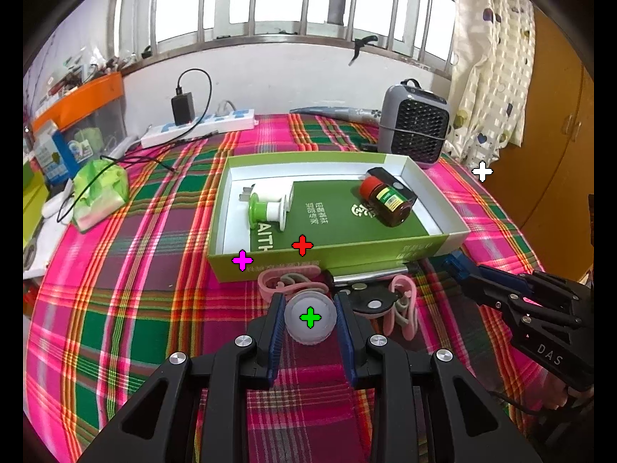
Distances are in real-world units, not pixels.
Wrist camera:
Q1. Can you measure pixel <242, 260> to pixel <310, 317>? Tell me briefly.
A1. About 6.5 centimetres apart.

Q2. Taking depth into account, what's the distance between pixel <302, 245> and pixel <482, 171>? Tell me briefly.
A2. Somewhere around 102.6 centimetres.

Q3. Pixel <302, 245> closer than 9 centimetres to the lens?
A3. No

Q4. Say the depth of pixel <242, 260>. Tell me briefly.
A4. It's roughly 14.6 centimetres from the lens.

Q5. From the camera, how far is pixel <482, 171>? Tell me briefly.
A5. Maybe 73.4 centimetres.

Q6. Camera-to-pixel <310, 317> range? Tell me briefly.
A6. The depth is 10.8 centimetres.

